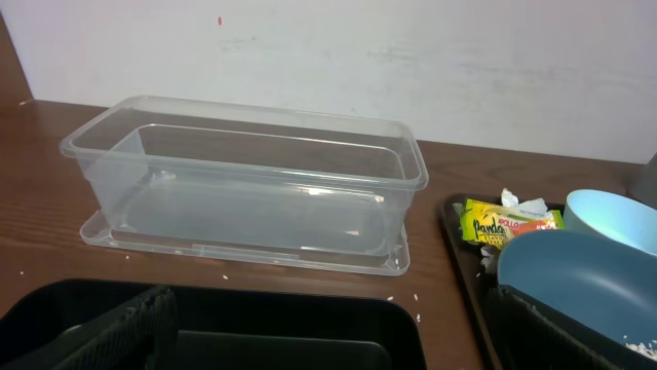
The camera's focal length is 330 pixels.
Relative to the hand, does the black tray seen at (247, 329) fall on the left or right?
Looks like left.
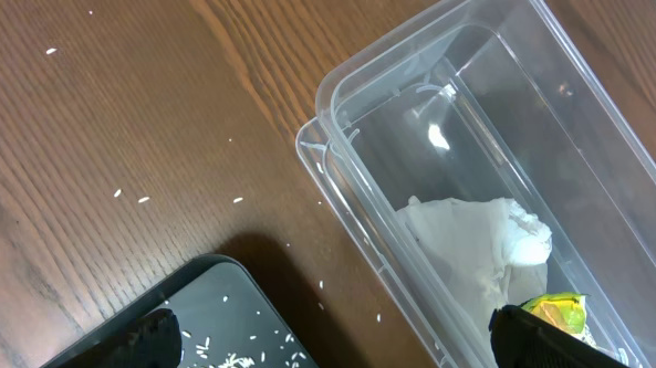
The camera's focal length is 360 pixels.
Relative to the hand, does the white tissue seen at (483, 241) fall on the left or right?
Looks like right.
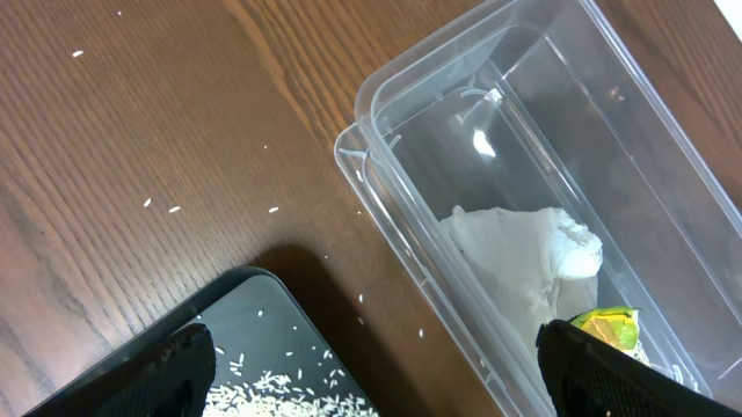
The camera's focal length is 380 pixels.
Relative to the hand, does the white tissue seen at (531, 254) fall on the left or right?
Looks like right.
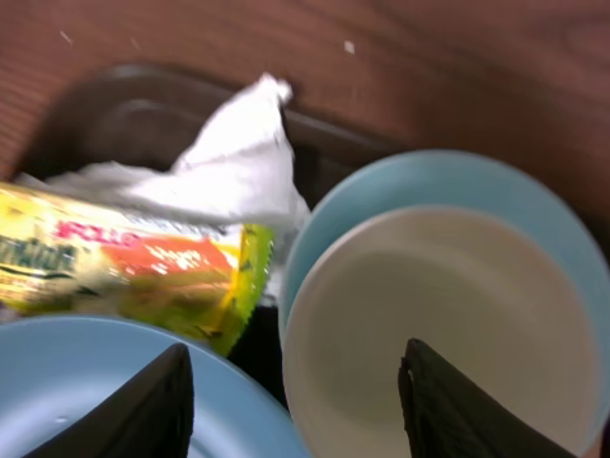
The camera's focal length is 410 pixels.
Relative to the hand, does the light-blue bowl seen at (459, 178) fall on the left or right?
Looks like right.
